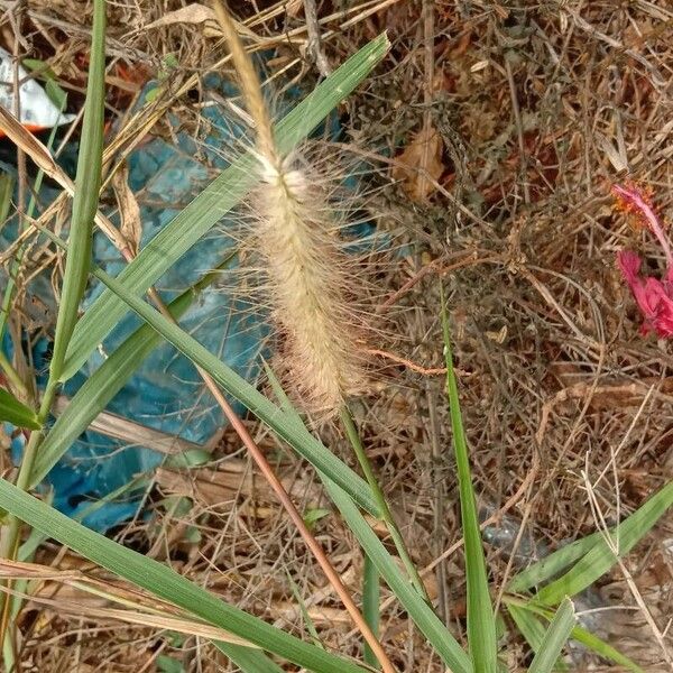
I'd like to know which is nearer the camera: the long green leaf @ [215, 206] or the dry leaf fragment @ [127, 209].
I'd say the long green leaf.
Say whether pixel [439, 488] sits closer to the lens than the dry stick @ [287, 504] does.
no
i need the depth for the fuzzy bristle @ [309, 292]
Depth: 0.360 m.
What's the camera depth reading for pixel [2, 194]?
That's 0.550 m.
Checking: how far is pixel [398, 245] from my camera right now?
Somewhere near 0.540 m.
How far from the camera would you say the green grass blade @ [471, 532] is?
0.367 m or so.
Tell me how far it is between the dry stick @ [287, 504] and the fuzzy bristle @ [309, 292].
The distance is about 0.079 m.
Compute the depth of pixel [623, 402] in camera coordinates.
About 0.534 m.
